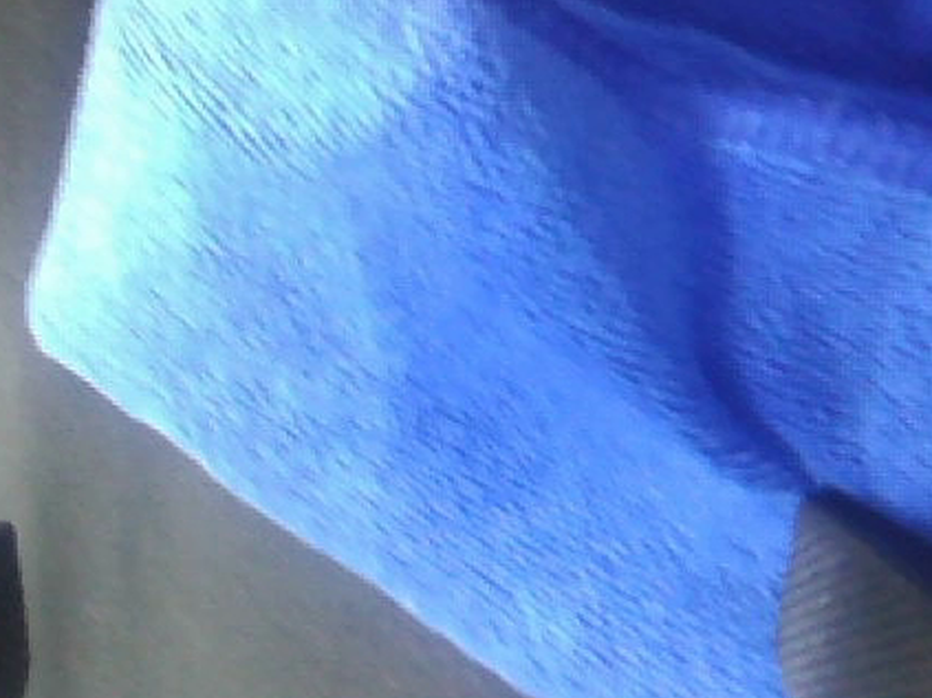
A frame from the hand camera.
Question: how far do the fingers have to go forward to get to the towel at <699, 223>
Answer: 2.2 cm.

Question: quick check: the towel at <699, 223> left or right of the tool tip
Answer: Right.

